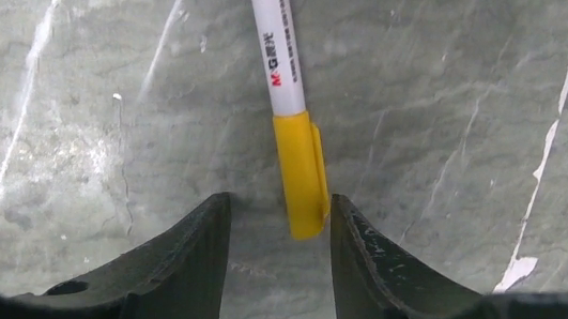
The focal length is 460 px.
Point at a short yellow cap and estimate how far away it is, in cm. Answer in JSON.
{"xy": [297, 135], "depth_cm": 13.9}
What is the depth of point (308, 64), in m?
0.142
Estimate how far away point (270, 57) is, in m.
0.131
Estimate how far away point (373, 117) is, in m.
0.151
